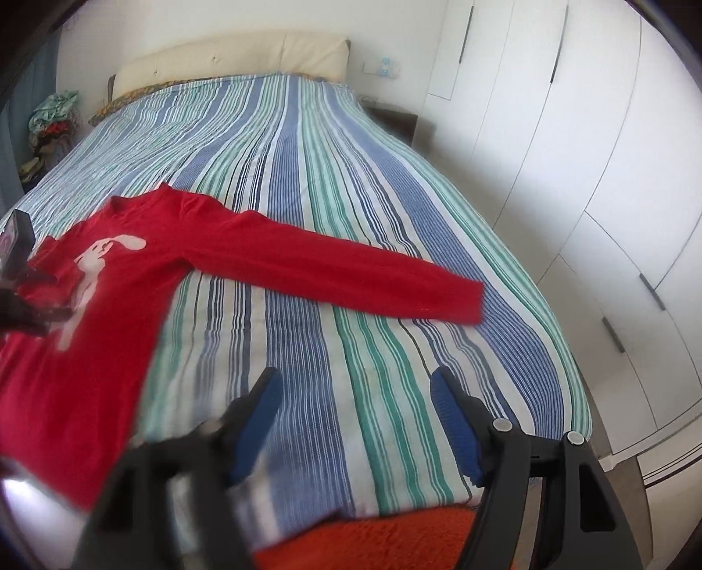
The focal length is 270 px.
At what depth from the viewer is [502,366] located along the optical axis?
8.41 inches

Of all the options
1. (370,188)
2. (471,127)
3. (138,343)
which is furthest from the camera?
(471,127)

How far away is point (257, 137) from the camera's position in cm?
65.7

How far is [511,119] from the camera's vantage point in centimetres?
90.1

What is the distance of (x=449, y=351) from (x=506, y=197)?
1.192 m

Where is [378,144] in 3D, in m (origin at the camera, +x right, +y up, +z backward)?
(0.062, 0.409, -0.614)

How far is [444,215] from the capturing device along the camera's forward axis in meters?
0.384

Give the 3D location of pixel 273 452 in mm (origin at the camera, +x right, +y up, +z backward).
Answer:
(-53, -99, -156)

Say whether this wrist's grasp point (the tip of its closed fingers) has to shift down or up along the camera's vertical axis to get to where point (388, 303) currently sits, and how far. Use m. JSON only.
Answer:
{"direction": "up", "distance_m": 0.036}

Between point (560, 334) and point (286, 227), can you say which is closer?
point (560, 334)

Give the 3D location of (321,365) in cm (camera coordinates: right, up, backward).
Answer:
(-2.7, -5.1, -21.9)

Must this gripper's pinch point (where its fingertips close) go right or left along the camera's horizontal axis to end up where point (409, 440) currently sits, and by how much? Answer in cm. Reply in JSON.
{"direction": "right", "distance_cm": 3.6}

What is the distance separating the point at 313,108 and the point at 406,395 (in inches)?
51.84

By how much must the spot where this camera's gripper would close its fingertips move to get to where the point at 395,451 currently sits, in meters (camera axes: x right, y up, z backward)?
(0.026, -0.061, -0.030)

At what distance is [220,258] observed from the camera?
0.924 ft

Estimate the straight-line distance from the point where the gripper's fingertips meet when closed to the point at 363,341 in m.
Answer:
0.113

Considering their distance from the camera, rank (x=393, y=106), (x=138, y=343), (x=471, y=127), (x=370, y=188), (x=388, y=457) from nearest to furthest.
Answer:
1. (x=388, y=457)
2. (x=138, y=343)
3. (x=370, y=188)
4. (x=471, y=127)
5. (x=393, y=106)

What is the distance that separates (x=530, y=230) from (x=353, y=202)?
96.1cm

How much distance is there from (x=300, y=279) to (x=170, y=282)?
15.1cm

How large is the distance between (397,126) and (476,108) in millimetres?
530

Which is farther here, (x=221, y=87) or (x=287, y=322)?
(x=221, y=87)

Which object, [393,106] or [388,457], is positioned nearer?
[388,457]

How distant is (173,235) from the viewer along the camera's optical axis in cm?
30.6

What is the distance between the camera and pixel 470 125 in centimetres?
120.2

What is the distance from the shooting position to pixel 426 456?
0.512 ft

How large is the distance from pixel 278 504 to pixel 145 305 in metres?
0.234

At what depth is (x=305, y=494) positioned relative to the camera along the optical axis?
0.135m
